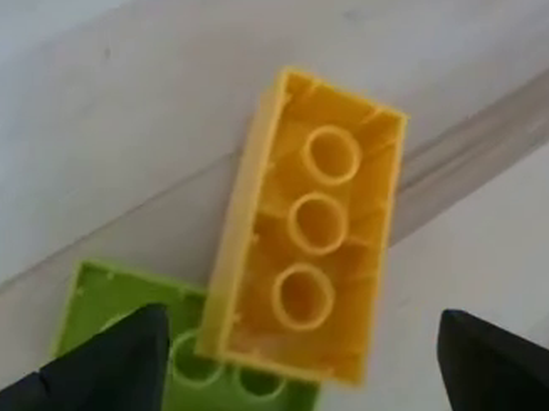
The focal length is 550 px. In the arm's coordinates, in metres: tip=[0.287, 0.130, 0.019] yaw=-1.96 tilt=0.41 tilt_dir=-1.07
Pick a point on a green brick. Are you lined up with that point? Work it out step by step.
Green brick: at (232, 400)
Going straight down, the gripper lands at: (299, 323)
Offset right in the picture ≈ -0.009 m
Offset up in the picture ≈ -0.022 m
Picture right, in the arm's axes = (cos(yaw), sin(yaw)) = (cos(-1.96), sin(-1.96)) = (-0.379, -0.925)
Picture up, in the arm's axes = (-sin(yaw), cos(yaw)) = (0.925, -0.379)
Move = offset right × picture right + offset up × picture up = -0.009 × (-0.379, -0.925) + (-0.022) × (0.925, -0.379) = (-0.017, 0.017) m
Target = tip + move = (0.287, 0.130) + (-0.017, 0.017) = (0.270, 0.147) m
Length of the move = √((-0.017)² + 0.017²) = 0.024 m
Lined up (within 0.02 m)? 0.024 ≥ 0.02, so no
